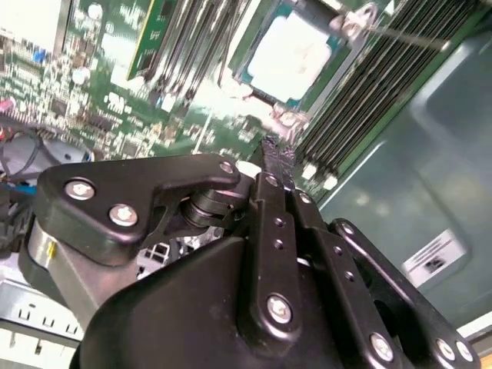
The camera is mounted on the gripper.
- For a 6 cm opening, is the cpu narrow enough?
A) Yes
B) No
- A
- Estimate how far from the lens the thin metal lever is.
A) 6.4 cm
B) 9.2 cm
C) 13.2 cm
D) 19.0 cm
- D
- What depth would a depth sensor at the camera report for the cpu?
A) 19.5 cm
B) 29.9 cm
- A
